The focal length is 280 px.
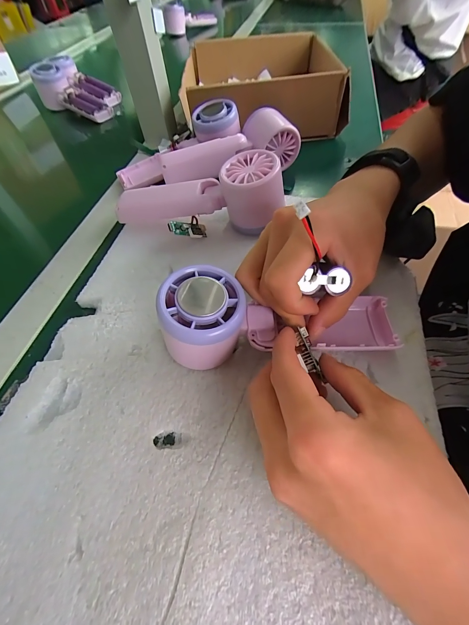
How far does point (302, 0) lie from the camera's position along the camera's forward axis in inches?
35.64

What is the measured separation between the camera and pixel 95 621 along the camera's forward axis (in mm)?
133

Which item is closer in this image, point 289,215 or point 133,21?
point 289,215

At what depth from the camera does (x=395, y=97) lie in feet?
3.348

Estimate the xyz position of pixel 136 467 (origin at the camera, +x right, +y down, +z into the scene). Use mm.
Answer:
(-59, 94, 170)

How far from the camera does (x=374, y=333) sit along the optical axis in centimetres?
20.8

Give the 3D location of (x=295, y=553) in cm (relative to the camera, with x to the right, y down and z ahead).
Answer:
(3.1, 12.4, 14.5)

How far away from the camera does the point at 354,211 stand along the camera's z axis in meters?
0.178

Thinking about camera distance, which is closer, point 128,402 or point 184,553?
point 184,553

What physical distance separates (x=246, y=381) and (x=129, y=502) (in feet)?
0.323

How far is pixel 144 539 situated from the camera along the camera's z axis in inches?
5.90

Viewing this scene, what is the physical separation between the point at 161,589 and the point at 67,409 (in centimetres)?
12.0

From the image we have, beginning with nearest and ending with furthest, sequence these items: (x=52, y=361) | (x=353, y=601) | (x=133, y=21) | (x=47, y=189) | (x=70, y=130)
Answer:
(x=353, y=601) < (x=52, y=361) < (x=133, y=21) < (x=70, y=130) < (x=47, y=189)

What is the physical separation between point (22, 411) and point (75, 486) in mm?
66

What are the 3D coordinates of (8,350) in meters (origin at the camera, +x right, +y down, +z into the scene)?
(-0.188, 0.032, 0.234)

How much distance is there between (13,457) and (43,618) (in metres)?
0.084

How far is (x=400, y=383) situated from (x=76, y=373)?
0.231 meters

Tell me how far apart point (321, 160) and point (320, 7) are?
96.2 cm

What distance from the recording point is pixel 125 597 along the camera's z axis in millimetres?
137

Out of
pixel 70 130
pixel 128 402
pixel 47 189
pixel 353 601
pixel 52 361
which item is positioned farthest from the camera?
pixel 47 189

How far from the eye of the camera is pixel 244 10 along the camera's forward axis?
46.14 inches

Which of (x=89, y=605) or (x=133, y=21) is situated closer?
(x=89, y=605)

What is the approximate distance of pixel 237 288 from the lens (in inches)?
7.20
